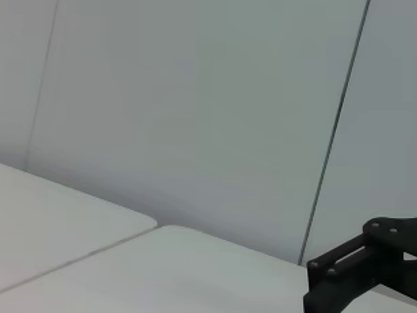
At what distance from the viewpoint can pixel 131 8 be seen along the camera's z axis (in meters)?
0.997

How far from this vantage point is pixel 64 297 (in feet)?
2.304

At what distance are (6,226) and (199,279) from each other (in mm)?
203

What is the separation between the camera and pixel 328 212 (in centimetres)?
95.2

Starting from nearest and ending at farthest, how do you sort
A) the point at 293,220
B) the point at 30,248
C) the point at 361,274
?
the point at 361,274, the point at 30,248, the point at 293,220

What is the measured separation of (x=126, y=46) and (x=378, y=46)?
30.2 cm

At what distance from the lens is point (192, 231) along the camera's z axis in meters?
0.978

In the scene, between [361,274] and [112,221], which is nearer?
[361,274]

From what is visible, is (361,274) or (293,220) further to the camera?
(293,220)

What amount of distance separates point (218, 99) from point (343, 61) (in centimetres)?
15.3

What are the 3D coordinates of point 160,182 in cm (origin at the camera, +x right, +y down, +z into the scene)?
(-5.9, 3.2, 101.2)

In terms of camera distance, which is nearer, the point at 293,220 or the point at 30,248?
the point at 30,248

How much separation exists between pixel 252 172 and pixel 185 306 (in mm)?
265

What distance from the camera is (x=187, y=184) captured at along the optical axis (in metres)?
1.002

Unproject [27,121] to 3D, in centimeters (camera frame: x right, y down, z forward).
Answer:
(-23.3, -4.5, 105.7)

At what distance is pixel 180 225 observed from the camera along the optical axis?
1.007 meters

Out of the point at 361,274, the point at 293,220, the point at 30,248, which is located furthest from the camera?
the point at 293,220

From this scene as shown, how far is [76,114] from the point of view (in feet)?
3.398

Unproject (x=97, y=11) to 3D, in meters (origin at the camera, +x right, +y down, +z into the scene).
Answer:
(-0.138, -0.179, 1.011)

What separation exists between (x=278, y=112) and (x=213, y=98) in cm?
8.1

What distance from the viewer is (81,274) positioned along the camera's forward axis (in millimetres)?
763

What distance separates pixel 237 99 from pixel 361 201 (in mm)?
185

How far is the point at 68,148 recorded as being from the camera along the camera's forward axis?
104.4 cm
